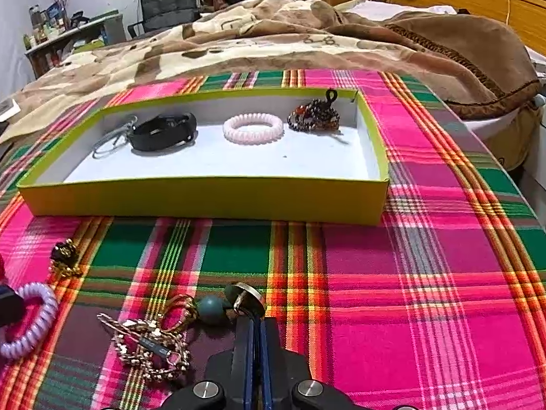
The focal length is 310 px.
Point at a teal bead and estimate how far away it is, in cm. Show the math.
Location: (211, 307)
Opposite edges: (197, 305), (226, 314)
Apparent span = sqrt((226 - 197)^2 + (314 - 305)^2) = 30 px
True span: about 1.4 cm
Depth = focal length * true span / apparent span = 310 * 1.4 / 30 = 14.5 cm
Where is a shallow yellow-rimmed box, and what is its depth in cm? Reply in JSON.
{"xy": [143, 186], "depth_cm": 18.4}
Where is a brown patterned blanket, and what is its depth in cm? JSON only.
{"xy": [471, 60], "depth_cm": 54.7}
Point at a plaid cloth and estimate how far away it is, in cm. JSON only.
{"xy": [451, 310], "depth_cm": 13.5}
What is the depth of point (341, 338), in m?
0.134
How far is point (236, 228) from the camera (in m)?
0.189
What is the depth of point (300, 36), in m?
0.847
